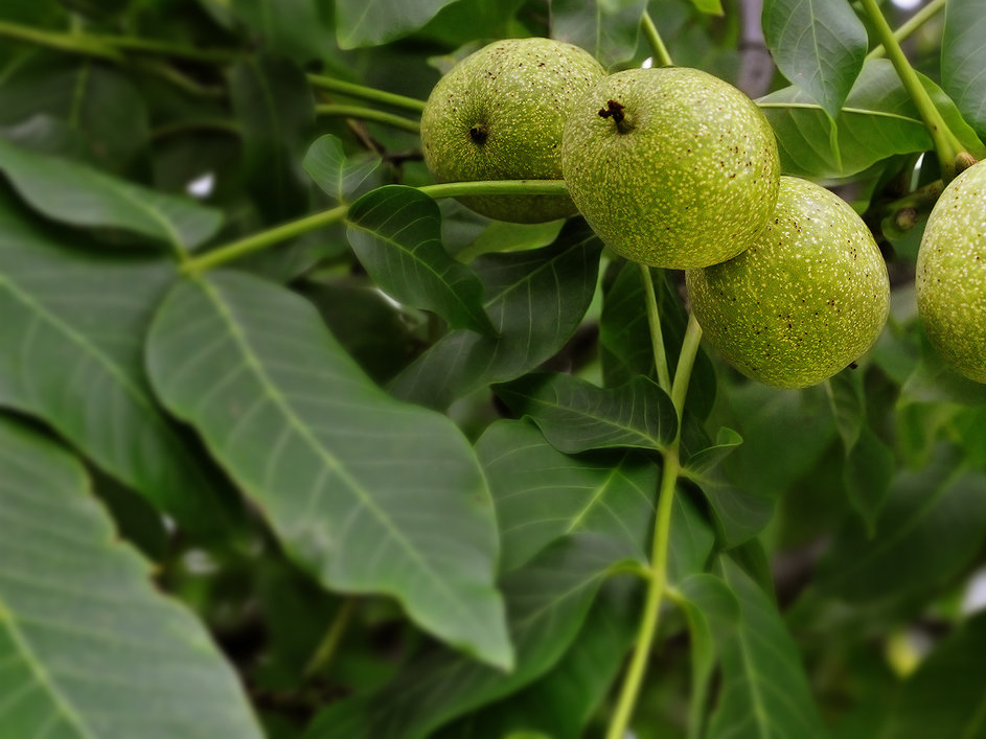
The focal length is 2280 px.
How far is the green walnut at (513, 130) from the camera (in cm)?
50.1
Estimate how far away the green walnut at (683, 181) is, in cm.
46.7
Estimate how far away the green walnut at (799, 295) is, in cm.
48.2
